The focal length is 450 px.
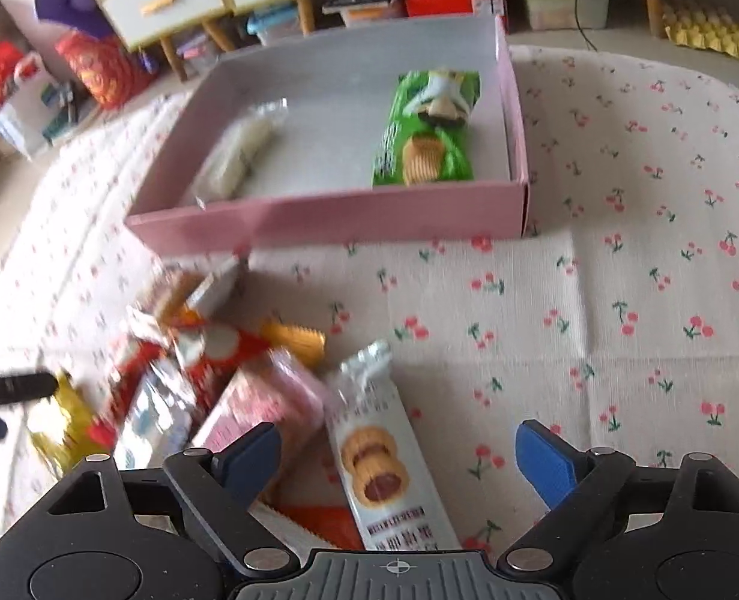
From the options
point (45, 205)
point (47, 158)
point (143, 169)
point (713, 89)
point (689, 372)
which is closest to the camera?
point (689, 372)

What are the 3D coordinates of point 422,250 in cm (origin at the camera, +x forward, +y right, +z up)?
(25.3, 3.0, 2.8)

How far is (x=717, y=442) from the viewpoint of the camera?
156mm

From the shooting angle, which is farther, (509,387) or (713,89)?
(713,89)

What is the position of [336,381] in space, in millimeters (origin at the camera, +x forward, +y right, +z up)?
(205, -15, -37)

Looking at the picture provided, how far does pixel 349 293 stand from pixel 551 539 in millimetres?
202

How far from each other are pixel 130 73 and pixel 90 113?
0.932ft

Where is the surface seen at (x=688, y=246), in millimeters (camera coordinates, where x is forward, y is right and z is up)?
(208, 181, 33)

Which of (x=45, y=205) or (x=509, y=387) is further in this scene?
(x=45, y=205)

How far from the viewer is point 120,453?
202mm

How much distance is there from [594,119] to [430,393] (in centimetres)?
22.7

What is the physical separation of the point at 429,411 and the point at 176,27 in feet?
4.153

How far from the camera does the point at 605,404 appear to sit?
0.183m

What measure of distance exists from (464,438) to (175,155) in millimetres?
290

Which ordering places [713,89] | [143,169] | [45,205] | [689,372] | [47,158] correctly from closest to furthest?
[689,372] → [713,89] → [143,169] → [45,205] → [47,158]

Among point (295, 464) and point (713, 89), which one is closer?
point (295, 464)

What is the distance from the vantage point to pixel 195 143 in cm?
33.7

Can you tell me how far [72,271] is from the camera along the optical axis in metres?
0.342

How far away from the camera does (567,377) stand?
0.641 feet

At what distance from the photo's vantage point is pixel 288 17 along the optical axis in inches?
39.18

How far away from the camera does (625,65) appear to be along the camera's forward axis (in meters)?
0.297

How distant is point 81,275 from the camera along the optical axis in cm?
33.3

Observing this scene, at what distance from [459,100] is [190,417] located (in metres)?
0.231
